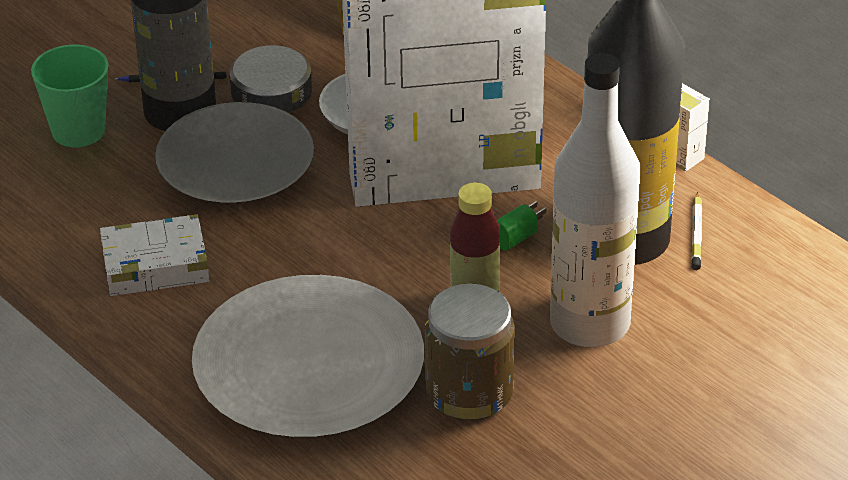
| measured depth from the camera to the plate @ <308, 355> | 2.2 m |
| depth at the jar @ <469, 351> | 2.1 m |
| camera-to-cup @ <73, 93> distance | 2.4 m |
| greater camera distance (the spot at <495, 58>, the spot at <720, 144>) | The spot at <720, 144> |
